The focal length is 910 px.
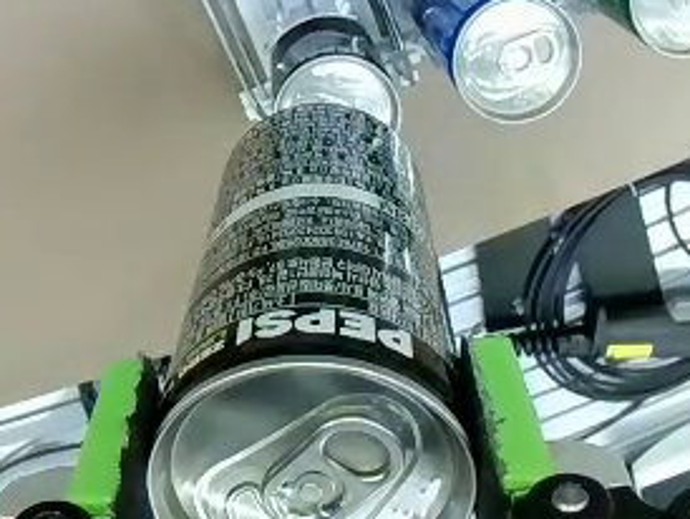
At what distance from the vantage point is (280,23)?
0.46m

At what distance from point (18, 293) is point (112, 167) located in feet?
0.35

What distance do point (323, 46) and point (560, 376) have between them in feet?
1.52

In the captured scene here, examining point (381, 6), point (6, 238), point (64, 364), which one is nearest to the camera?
point (381, 6)

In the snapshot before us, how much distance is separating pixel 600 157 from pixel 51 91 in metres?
0.32

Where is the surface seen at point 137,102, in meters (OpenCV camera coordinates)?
(-0.112, -0.085, 0.481)

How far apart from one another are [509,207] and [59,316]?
0.916 feet

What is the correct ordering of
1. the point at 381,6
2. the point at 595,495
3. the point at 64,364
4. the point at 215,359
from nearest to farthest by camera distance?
1. the point at 595,495
2. the point at 215,359
3. the point at 381,6
4. the point at 64,364

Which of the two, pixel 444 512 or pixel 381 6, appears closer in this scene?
pixel 444 512

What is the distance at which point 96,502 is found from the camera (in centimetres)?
11.4

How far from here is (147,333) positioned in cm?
55.2

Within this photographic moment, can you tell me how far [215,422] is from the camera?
0.13 metres

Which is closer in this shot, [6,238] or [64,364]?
[6,238]

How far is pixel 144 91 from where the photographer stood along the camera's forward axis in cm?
47.9

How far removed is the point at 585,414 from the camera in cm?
79.4

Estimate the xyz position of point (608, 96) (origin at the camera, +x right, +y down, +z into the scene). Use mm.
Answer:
(152, -90, 504)

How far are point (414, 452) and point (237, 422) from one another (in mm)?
26

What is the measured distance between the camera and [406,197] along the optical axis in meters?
0.19

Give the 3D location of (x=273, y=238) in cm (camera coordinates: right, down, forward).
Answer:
(-1.2, -0.4, 15.9)

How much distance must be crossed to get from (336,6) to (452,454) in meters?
0.35

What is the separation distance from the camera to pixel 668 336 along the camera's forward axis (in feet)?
2.31

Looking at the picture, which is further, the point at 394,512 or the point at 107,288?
the point at 107,288

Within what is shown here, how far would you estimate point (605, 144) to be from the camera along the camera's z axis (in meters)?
0.52
